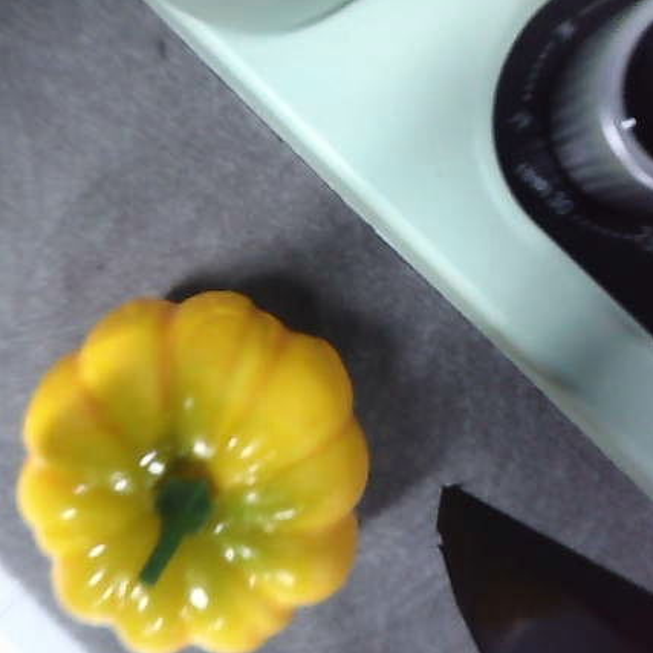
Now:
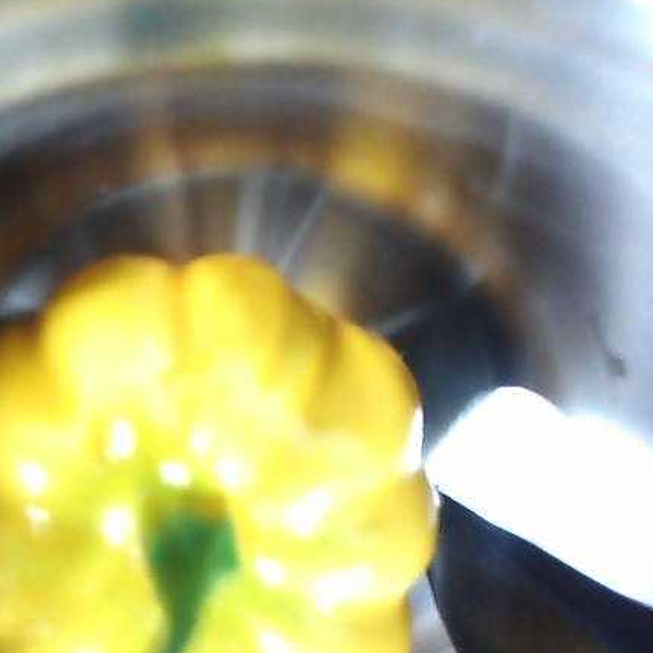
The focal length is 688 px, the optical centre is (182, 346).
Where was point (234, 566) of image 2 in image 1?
moved
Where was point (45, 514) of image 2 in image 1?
moved
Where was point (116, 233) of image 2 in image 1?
out of view
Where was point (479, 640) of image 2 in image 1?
on the gripper
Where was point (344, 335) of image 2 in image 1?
moved
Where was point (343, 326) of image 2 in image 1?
moved
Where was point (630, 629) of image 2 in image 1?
on the gripper
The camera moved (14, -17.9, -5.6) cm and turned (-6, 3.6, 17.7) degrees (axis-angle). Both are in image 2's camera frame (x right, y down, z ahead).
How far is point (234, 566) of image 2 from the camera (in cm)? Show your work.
Match in image 1: it moved, so can't triangulate
Depth ≈ 8.6 cm
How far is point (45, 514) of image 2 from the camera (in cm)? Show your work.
Match in image 1: it moved, so can't triangulate
Depth ≈ 8.8 cm
